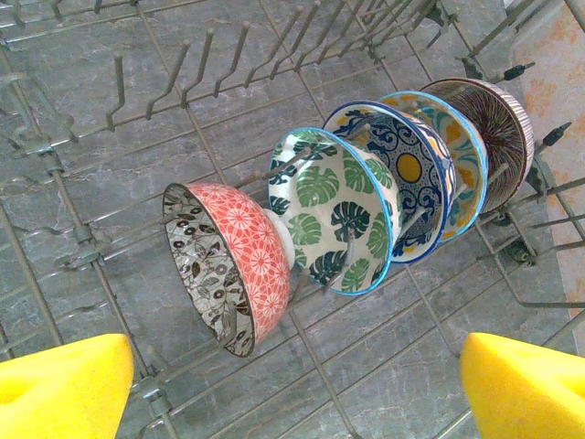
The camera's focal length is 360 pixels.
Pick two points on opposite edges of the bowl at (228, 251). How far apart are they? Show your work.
Real span ≈ 9.3 cm
Opposite edges: (197, 184), (265, 335)
Apparent span = √((265 - 197)² + (335 - 184)²) = 166 px
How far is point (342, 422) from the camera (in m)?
0.295
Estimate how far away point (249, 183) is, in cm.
32.5
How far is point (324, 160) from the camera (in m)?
0.284
